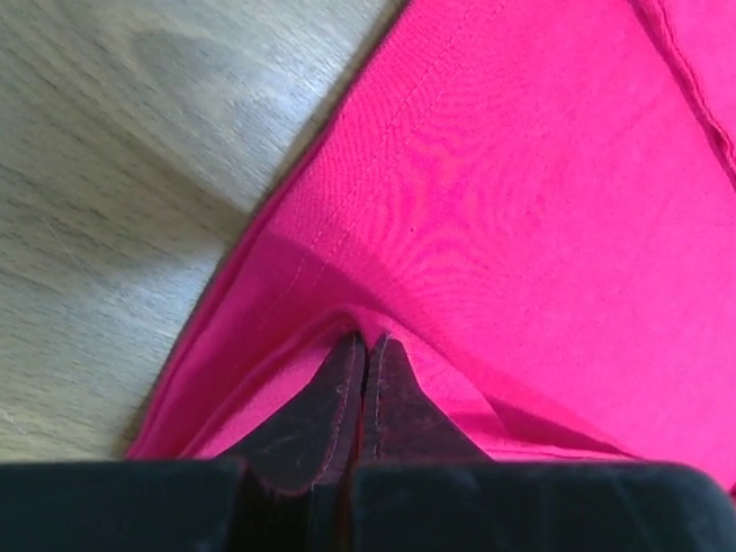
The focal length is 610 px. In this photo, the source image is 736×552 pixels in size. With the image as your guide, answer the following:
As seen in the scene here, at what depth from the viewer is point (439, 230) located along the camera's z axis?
18.2 centimetres

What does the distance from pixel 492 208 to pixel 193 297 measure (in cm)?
9.2

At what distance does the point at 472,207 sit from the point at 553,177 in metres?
0.031

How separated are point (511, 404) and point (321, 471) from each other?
7.31 inches

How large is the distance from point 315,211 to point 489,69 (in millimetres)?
59

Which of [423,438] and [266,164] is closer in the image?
[423,438]

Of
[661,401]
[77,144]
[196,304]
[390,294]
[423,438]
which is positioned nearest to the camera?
[423,438]

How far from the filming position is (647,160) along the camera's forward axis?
205 mm

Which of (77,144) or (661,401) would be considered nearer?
(77,144)

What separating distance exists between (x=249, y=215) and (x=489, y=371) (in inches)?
4.65

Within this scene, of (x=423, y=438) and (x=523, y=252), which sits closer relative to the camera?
(x=423, y=438)

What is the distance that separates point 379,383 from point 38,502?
7.8 cm

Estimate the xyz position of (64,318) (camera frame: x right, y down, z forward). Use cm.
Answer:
(-7.0, 1.0, 14.3)

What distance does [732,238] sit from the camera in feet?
0.820

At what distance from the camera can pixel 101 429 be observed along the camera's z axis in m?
0.162

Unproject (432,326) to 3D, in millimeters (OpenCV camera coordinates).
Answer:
(22, 17, 202)

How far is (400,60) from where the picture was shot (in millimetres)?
146

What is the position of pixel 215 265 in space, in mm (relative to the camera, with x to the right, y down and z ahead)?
(-37, -3, 153)

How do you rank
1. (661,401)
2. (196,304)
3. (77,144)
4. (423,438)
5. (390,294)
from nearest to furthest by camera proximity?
(423,438) < (77,144) < (196,304) < (390,294) < (661,401)

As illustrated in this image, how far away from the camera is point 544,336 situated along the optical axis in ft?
0.756

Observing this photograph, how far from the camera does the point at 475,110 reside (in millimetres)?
165

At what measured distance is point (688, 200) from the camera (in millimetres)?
225

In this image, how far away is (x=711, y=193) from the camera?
0.229 m
